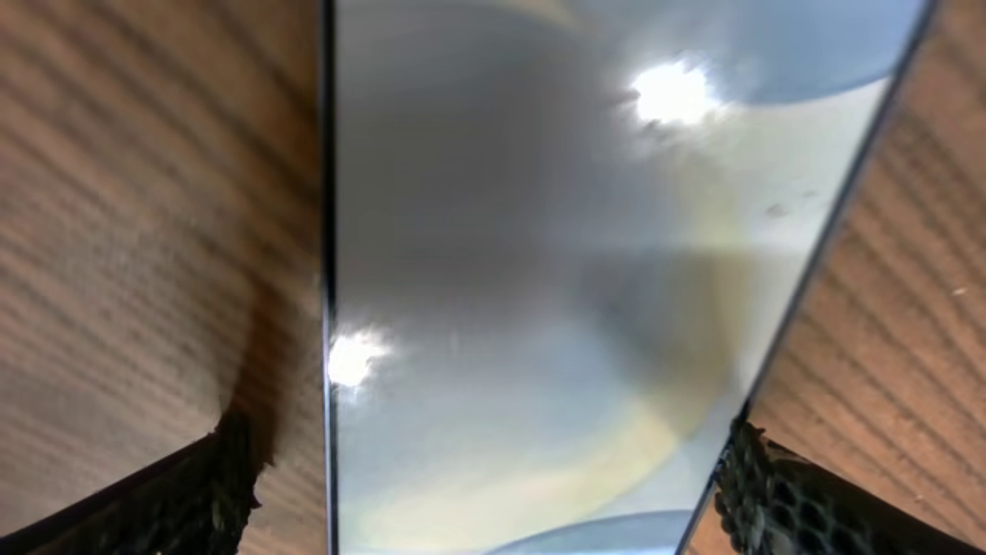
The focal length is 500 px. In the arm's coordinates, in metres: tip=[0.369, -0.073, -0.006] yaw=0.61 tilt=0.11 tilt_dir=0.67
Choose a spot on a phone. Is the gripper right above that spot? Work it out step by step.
Phone: at (593, 151)
Spot straight below the gripper: (486, 436)
Gap right in the image ≈ 0.017 m
Gap up in the image ≈ 0.055 m
Image right, in the arm's axes = (cos(yaw), sin(yaw)) = (cos(0.61), sin(0.61)) = (0.820, 0.573)
Image up, in the arm's axes = (-sin(yaw), cos(yaw)) = (-0.573, 0.820)
Move = gap right × image right + gap up × image up = 0.017 × (0.820, 0.573) + 0.055 × (-0.573, 0.820) = (-0.018, 0.055) m
New position = tip + move = (0.369, -0.073) + (-0.018, 0.055) = (0.351, -0.018) m
Distance to move = √((-0.018)² + 0.055²) = 0.058 m
Lined up (within 0.02 m)? 0.058 ≥ 0.02, so no
